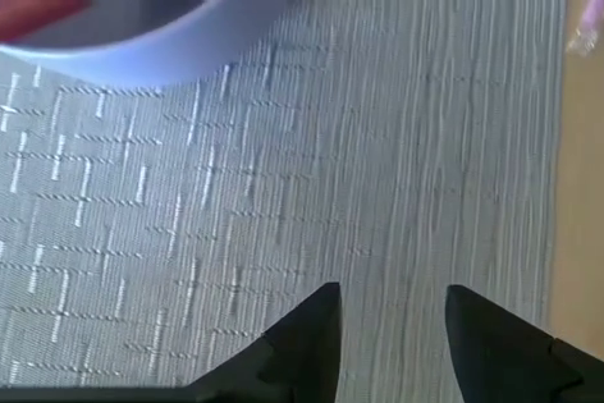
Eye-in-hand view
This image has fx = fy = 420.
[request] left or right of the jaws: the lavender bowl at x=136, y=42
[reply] Confirmed: left.
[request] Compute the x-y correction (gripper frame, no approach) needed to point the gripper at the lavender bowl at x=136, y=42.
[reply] You'd move 7.8 cm left and 6.7 cm up.
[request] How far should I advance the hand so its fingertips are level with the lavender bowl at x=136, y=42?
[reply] 3.8 cm more.
